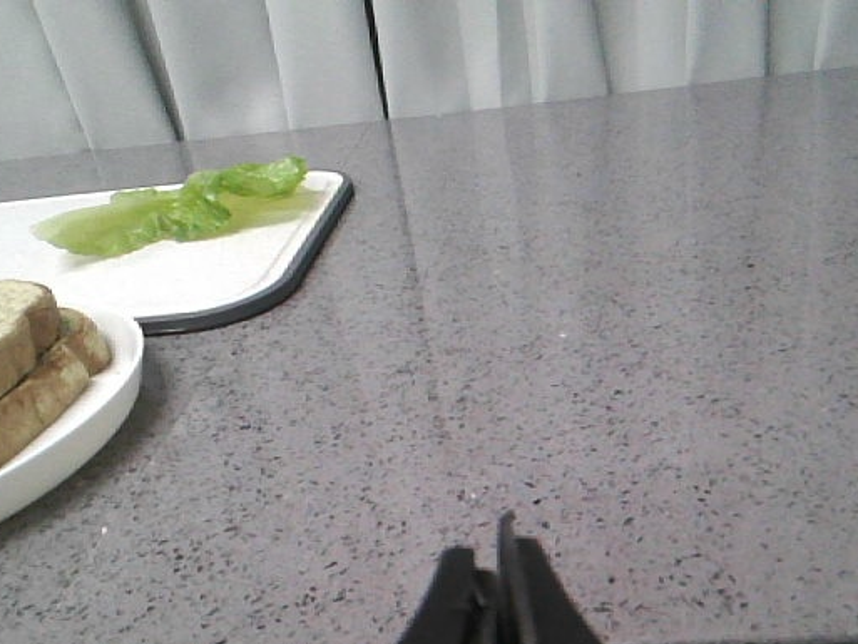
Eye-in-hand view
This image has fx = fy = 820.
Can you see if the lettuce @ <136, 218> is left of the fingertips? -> Yes
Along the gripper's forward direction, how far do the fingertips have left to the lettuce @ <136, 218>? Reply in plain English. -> The approach-axis offset between the TCP and the lettuce @ <136, 218> is 15.6 in.
